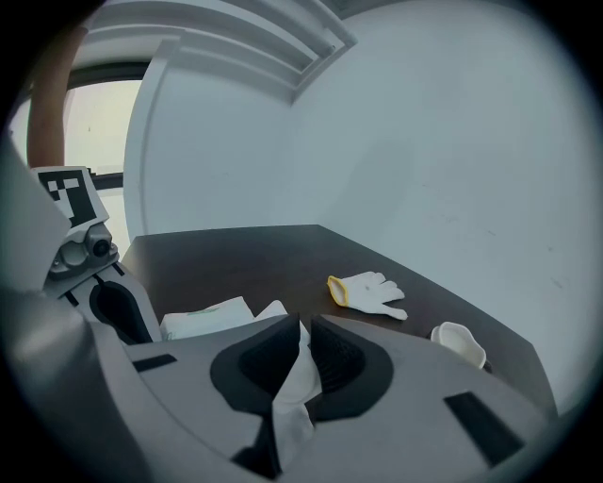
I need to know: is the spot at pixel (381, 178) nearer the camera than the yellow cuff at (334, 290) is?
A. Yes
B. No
B
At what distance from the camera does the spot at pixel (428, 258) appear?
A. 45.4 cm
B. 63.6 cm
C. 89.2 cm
A
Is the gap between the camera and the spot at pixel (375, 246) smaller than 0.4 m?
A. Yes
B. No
B
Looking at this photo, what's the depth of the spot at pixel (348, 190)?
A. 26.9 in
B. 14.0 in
A
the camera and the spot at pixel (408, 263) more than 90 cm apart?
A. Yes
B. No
B
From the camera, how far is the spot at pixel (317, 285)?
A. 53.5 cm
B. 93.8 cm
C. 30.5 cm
C
